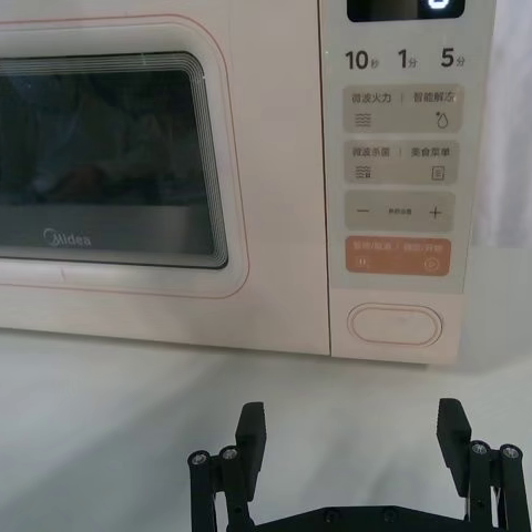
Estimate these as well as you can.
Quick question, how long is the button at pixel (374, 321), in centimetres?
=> Estimated 5.6 cm.
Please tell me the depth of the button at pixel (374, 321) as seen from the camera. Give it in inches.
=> Roughly 10.6 in.
